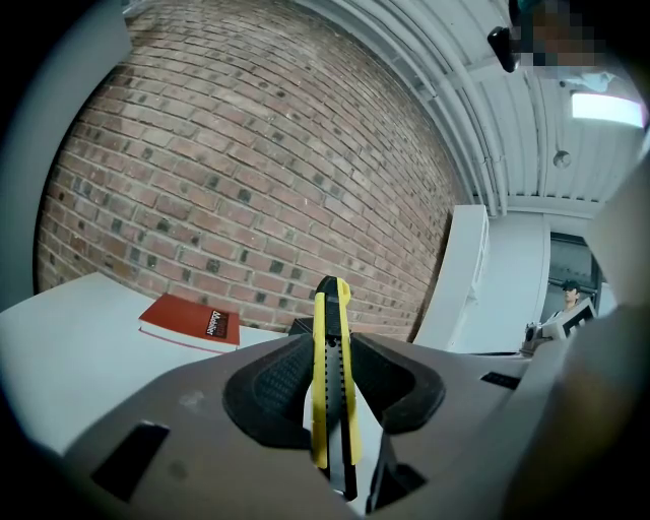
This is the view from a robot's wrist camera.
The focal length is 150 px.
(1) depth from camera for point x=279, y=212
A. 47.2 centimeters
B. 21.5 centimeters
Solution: A
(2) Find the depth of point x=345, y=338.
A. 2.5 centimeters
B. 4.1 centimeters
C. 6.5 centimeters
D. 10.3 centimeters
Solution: D
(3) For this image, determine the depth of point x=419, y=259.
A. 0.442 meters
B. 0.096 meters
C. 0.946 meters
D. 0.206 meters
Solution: C
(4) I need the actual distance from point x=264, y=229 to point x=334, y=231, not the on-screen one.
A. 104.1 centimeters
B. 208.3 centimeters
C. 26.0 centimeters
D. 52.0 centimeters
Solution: C
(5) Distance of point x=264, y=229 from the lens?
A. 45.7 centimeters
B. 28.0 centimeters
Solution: A
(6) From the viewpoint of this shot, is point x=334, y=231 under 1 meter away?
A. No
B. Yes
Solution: B
